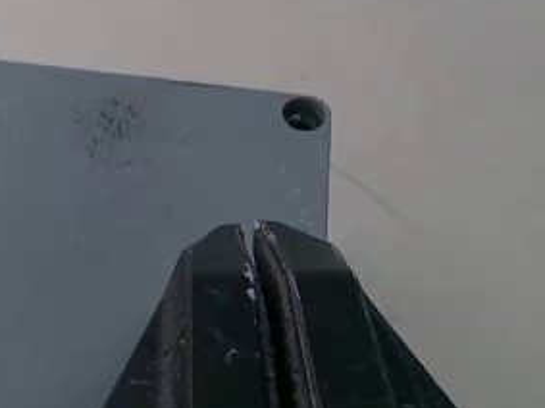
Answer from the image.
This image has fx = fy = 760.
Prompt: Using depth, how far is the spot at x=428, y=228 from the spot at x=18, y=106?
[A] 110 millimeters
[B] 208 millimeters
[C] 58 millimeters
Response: A

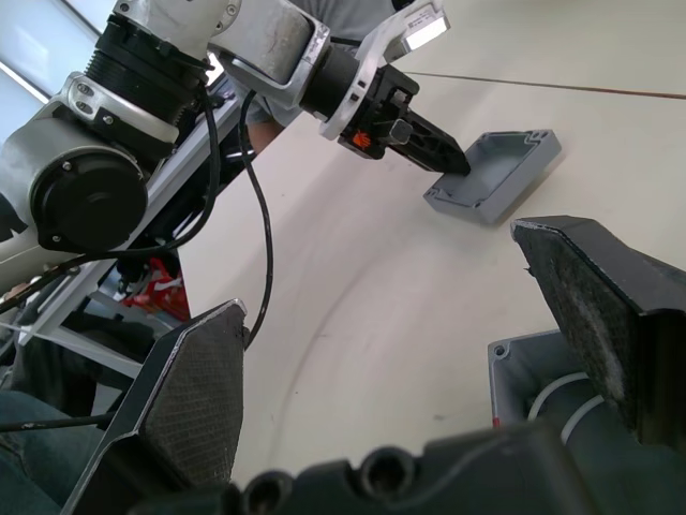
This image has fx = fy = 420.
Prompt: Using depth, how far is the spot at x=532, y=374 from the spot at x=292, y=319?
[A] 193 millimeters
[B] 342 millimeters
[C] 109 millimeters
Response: A

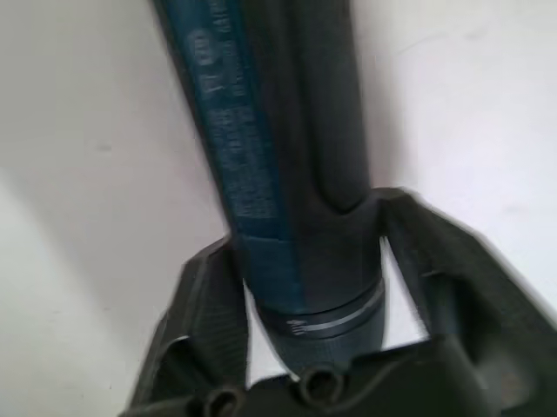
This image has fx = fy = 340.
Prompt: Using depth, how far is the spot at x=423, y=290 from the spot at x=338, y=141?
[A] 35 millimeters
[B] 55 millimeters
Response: A

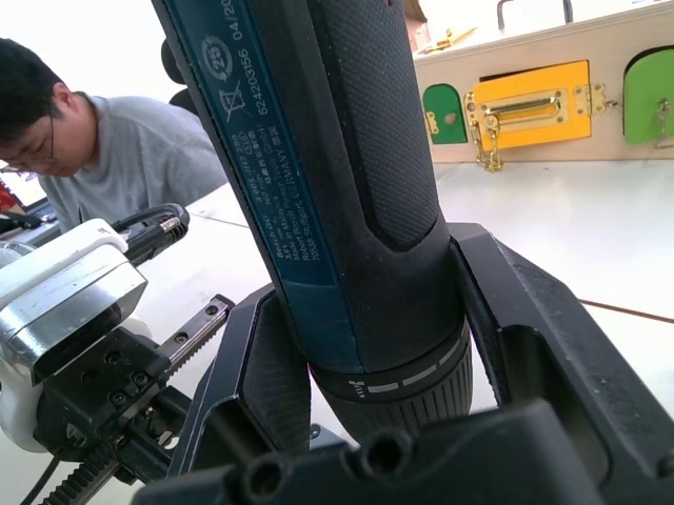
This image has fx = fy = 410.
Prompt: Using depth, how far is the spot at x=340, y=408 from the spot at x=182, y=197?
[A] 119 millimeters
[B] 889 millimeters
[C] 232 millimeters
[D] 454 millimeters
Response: B

